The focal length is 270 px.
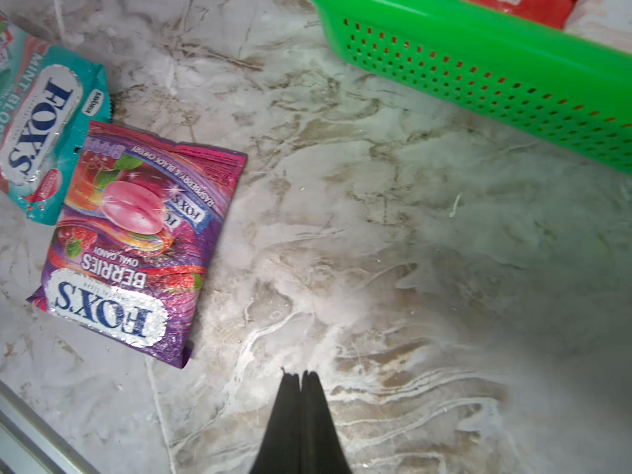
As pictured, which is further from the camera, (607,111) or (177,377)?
(177,377)

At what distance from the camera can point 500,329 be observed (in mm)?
185

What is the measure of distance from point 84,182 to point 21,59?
124 millimetres

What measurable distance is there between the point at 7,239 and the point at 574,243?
18.02 inches

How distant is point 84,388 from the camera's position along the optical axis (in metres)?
0.212

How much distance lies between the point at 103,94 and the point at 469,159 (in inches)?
11.88

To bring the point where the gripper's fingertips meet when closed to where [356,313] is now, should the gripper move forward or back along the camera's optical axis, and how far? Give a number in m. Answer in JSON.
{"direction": "forward", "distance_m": 0.100}

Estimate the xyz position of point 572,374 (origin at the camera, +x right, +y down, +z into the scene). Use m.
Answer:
(0.164, 0.082, 0.179)

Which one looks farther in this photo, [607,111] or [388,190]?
[388,190]

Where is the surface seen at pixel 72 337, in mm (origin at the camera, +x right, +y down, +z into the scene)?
(-209, 80, 216)

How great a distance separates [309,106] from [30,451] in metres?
0.357

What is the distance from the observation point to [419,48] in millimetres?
157

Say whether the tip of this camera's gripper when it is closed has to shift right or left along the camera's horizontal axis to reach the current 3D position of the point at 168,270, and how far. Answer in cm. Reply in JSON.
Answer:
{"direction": "left", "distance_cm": 10.6}

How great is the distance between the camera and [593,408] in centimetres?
17.7

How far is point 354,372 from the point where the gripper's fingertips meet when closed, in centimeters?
10.9

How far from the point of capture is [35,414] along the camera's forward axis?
214mm

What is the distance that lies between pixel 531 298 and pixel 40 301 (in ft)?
1.197

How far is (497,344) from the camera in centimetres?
18.5

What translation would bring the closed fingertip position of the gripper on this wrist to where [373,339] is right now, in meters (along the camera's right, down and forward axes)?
(0.045, 0.018, 0.097)

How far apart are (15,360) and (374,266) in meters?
0.320

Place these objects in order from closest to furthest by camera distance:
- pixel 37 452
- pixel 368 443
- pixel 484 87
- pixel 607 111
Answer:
pixel 607 111
pixel 484 87
pixel 368 443
pixel 37 452

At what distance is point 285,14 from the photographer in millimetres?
219

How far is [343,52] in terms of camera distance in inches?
7.55

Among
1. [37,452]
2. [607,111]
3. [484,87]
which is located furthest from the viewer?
[37,452]

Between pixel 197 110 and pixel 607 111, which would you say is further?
pixel 197 110

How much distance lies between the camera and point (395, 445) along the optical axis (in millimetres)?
186

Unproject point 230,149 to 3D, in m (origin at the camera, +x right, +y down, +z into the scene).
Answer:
(-0.070, -0.067, 0.214)
